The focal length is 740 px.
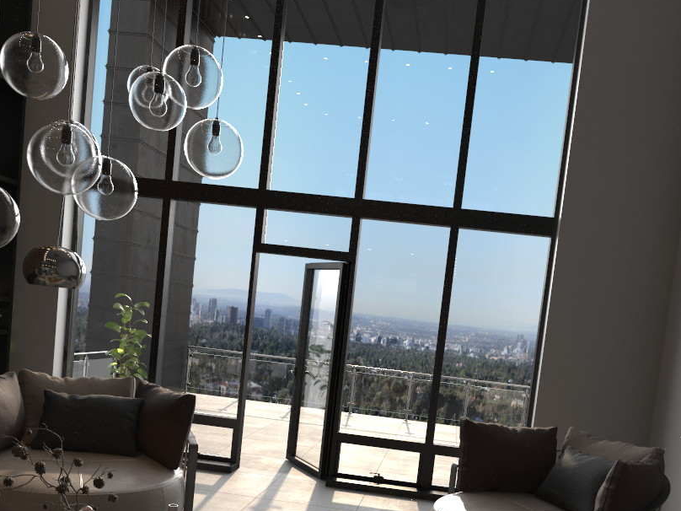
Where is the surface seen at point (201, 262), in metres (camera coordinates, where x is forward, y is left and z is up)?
(6.85, 1.25, -0.08)

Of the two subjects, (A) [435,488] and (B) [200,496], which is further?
(A) [435,488]

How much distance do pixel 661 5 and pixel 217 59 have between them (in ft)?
12.2

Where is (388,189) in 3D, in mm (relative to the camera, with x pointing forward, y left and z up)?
(6646, -427, 567)

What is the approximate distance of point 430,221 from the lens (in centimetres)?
646

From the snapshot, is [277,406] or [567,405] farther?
[277,406]

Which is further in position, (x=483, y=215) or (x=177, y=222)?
(x=177, y=222)

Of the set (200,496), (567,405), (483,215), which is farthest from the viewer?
(483,215)

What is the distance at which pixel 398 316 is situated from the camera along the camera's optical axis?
6528mm

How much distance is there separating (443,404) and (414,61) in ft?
9.75

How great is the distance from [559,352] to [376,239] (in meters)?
1.86

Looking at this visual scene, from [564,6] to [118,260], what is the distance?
447cm

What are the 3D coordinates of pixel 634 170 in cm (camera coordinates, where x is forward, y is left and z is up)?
(608, -238, 68)

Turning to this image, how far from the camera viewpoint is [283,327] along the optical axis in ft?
80.3

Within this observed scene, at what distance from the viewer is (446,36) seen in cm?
669

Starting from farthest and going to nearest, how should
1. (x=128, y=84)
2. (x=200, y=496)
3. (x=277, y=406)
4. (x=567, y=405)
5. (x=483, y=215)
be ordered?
(x=277, y=406), (x=483, y=215), (x=567, y=405), (x=200, y=496), (x=128, y=84)

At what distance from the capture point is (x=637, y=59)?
616 cm

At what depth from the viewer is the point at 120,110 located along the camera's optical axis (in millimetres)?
7085

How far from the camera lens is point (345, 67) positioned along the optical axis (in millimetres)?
6800

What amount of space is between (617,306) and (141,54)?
15.5ft

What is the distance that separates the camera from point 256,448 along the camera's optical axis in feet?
25.1

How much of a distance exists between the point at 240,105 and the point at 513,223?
8.62 ft

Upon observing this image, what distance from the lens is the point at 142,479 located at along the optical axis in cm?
437
